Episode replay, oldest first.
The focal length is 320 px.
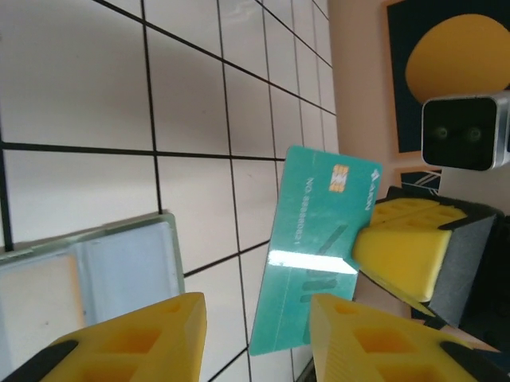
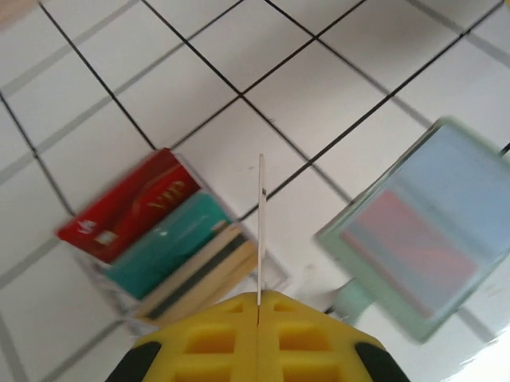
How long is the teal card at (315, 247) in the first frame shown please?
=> 83 mm.
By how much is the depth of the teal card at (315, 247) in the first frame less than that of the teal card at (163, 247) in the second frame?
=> 84 mm.
